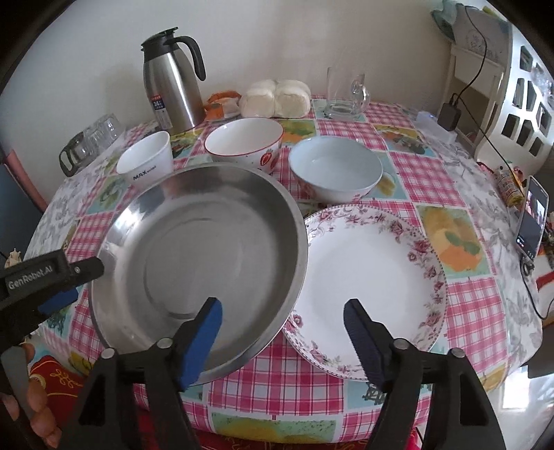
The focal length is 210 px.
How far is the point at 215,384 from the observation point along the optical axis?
16.0 cm

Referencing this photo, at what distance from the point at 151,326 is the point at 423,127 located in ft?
2.146

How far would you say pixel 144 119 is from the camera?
536 mm

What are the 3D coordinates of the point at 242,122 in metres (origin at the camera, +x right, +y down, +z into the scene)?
(-0.061, -0.194, 0.296)

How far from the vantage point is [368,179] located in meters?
0.232

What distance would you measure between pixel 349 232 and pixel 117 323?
0.871 feet

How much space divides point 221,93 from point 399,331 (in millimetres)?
614

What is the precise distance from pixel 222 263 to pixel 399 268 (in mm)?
185

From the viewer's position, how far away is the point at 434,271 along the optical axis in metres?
0.183

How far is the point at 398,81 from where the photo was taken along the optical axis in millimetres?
433

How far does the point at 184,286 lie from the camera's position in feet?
0.607

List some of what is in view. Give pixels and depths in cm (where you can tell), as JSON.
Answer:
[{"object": "pale blue bowl", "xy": [334, 168], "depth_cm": 26.5}, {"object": "phone", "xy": [532, 216]}, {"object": "white MAX bowl", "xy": [147, 158]}, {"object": "steel thermos jug", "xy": [171, 81], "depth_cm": 32.0}, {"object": "glass mug", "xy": [346, 95]}, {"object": "large steel plate", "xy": [204, 256], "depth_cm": 20.1}]

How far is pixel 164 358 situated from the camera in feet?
0.203

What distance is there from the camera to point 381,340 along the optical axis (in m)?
0.068

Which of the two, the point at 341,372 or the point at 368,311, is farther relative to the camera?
the point at 368,311

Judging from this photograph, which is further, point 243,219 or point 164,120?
point 164,120

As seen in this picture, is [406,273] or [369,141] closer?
[406,273]

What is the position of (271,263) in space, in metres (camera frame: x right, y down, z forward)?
(-0.008, 0.017, 0.185)
